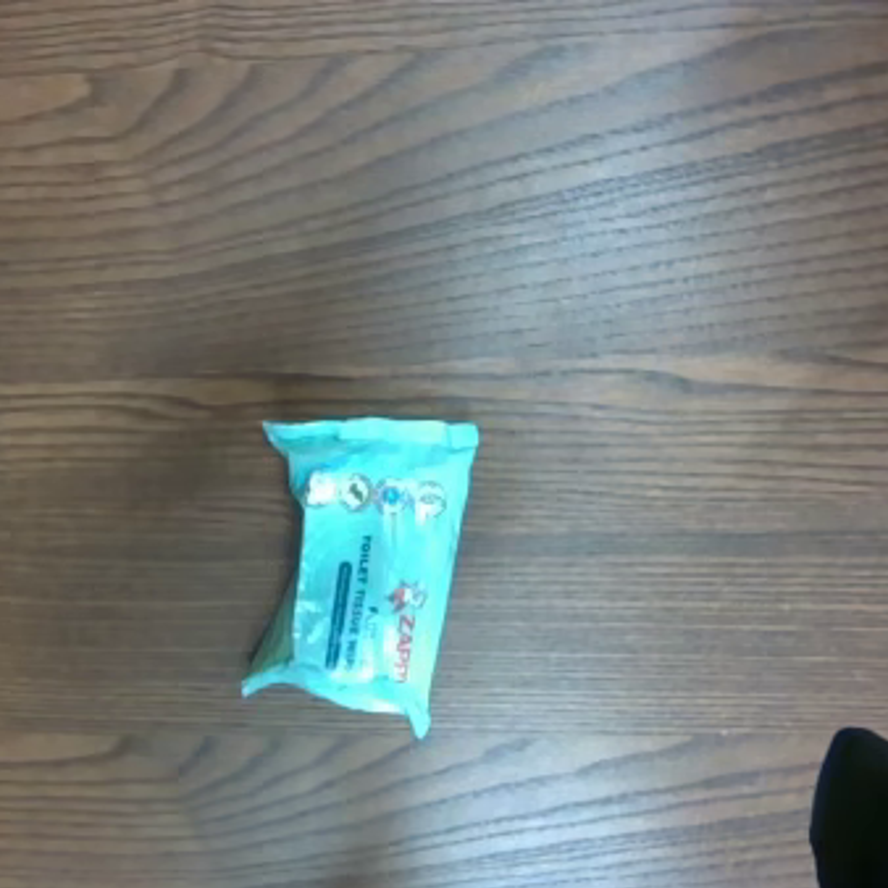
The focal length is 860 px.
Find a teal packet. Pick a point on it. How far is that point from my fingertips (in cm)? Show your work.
Where the fingertips would meet: at (344, 776), depth ≈ 9.5 cm
Teal packet: at (379, 471), depth ≈ 34.2 cm
Ahead = object depth - fingertip depth = 34.2 - 9.5 = 24.7 cm
Right of the fingertips ≈ 1.2 cm
Down from the fingertips ≈ -3.5 cm
Straight-line distance = sqrt(ahead^2 + right^2 + down^2) = sqrt(24.7^2 + 1.2^2 + (-3.5)^2) = 25.0 cm
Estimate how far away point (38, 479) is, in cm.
36.9
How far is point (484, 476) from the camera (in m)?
0.353
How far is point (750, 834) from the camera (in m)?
0.372
